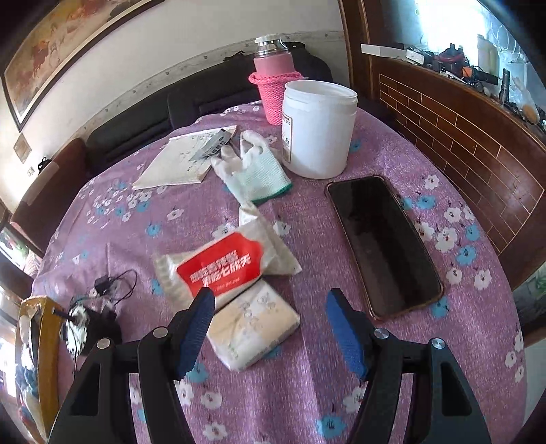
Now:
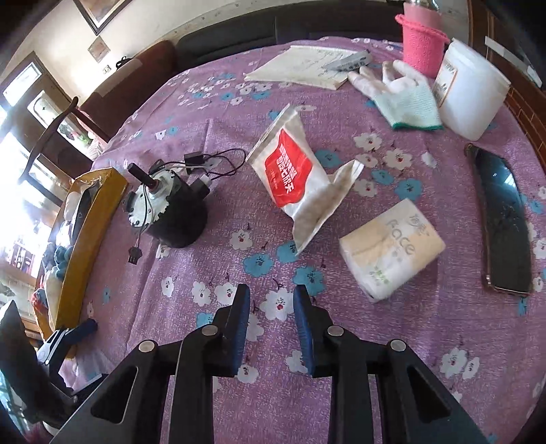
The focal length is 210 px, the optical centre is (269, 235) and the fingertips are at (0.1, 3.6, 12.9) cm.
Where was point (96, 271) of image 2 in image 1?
[60, 386]
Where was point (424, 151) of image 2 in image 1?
[274, 221]
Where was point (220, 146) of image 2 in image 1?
[118, 269]
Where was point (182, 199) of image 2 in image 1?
[96, 326]
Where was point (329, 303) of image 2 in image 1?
[216, 385]
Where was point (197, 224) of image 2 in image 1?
[115, 342]
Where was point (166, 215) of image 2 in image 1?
[88, 342]
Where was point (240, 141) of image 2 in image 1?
[130, 262]
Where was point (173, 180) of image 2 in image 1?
[85, 314]
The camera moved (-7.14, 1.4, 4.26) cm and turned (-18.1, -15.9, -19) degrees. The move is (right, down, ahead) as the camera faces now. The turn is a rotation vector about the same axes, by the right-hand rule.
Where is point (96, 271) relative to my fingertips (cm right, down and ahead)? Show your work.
In image 1: (60, 386)
Lens distortion: too large to triangulate
Depth ≈ 22.0 cm
Right of the camera ≈ -24.7 cm
Down from the camera ≈ 5.1 cm
From the fingertips = (right, down, depth) − fingertips = (-24.7, 5.1, 22.0) − (0.1, 3.6, 12.9) = (-24.8, 1.5, 9.1) cm
If I closed now, would that point be between the fingertips? no
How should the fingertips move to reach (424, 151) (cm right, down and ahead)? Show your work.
In image 1: (274, 221)
Lens distortion: too large to triangulate
Depth ≈ 15.2 cm
Right of the camera ≈ 15.1 cm
Down from the camera ≈ -8.3 cm
From the fingertips = (right, down, depth) − fingertips = (15.1, -8.3, 15.2) − (0.1, 3.6, 12.9) = (15.0, -11.9, 2.3) cm
If I closed now, would that point be between the fingertips? no
